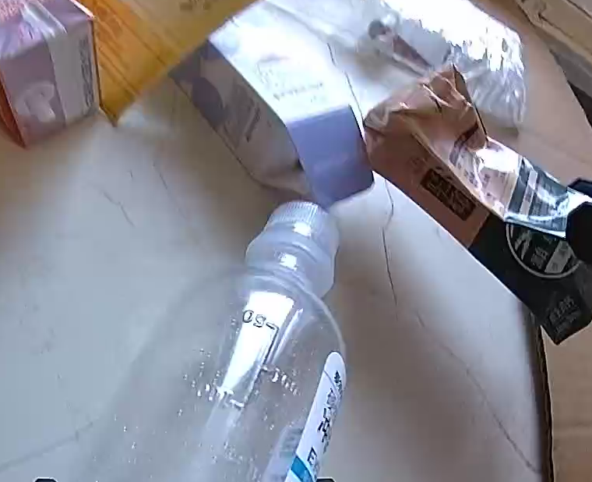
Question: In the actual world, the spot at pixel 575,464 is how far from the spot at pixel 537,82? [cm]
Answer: approximately 21.2 cm

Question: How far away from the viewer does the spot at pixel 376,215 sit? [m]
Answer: approximately 0.169 m

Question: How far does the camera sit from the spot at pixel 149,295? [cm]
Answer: approximately 12.7 cm

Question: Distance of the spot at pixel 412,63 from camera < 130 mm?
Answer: no

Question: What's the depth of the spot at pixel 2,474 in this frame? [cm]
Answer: approximately 9.1 cm

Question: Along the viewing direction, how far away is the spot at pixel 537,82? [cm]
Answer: approximately 26.1 cm

